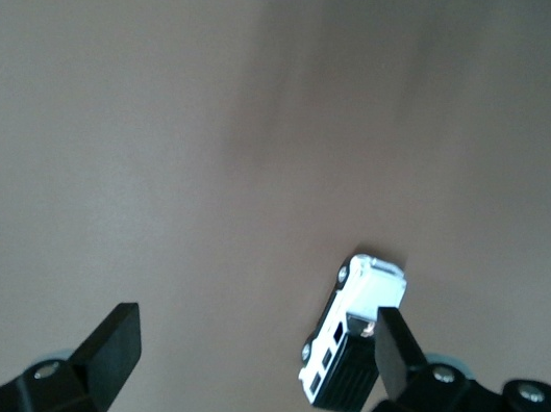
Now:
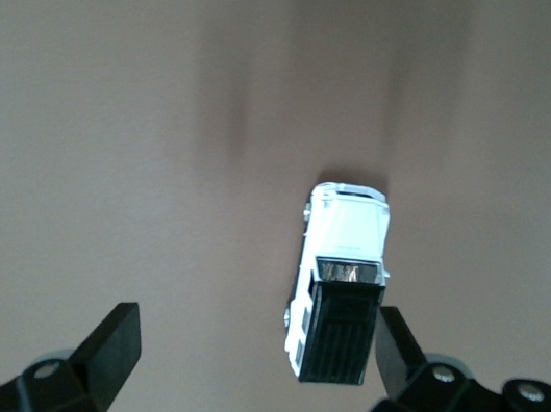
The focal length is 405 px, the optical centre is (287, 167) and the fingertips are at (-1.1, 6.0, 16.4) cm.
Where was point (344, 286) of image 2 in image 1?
[365, 339]
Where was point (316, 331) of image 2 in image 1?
[335, 370]
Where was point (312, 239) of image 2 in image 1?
[344, 298]
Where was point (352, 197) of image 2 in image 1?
[382, 272]
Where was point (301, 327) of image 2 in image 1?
[321, 363]
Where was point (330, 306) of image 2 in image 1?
[351, 353]
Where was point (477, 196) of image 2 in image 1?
[472, 285]
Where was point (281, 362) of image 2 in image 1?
[295, 387]
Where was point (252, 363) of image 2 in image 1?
[268, 383]
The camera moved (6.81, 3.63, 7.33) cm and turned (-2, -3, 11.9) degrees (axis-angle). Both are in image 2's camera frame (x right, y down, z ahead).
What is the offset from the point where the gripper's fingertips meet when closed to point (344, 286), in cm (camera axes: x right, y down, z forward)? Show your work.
Same point in image 1: (365, 339)
Lens distortion: small
Corrected for the turn = (365, 339) rotated by (2, 3, -11.9) degrees = (418, 303)
Disparity in x = 418 - 344 = 74 px
Pixels from centre = 418 - 287 = 131 px
Depth = (focal length × move right - pixels from centre × move ahead) / disparity = (405 × 6.81 - 131 × 7.33) / 74 = (2758.05 - 960.23) / 74 = 1797.82 / 74 = 24.3 cm
Right of the camera = (x - centre x) × depth / focal length = (344 - 287) × 24.3 / 405 = 3.4 cm
Down from the camera = (y - centre y) × depth / focal length = (286 - 167) × 24.3 / 405 = 7.1 cm
From the fingertips = (right, down, depth) - fingertips = (3.4, 7.1, 24.3) - (-1.1, 6.0, 16.4) = (4.5, 1.1, 7.9) cm
Would the fingertips close on that exact spot? no
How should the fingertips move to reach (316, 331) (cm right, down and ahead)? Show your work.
Same point in image 1: (335, 370)
Lens distortion: small
Corrected for the turn = (335, 370) rotated by (2, 3, -11.9) degrees = (395, 338)
Disparity in x = 395 - 316 = 79 px
Pixels from centre = 395 - 287 = 108 px
Depth = (focal length × move right - pixels from centre × move ahead) / disparity = (405 × 6.81 - 108 × 7.33) / 79 = (2758.05 - 791.64) / 79 = 1966.41 / 79 = 24.9 cm
Right of the camera = (x - centre x) × depth / focal length = (316 - 287) × 24.9 / 405 = 1.8 cm
Down from the camera = (y - centre y) × depth / focal length = (331 - 167) × 24.9 / 405 = 10.1 cm
From the fingertips = (right, down, depth) - fingertips = (1.8, 10.1, 24.9) - (-1.1, 6.0, 16.4) = (2.9, 4.1, 8.5) cm
Would the fingertips close on that exact spot? no
